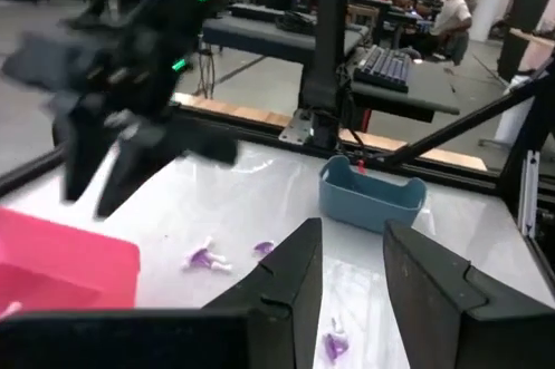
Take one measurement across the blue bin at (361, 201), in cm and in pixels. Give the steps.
True span ≈ 14.0 cm
Edge pixels: (319, 182), (418, 212)
Span in the image = √((418 − 319)² + (212 − 182)²) = 103 px
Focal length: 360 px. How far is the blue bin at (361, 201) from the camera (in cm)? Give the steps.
Depth = focal length × true span / span in the image = 360 × 14.0 / 103 = 48.9 cm
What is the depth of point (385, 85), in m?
0.985
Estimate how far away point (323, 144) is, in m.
0.702
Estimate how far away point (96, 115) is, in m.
0.285
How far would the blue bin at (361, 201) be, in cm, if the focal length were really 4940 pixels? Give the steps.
Depth = focal length × true span / span in the image = 4940 × 14.0 / 103 = 671.5 cm
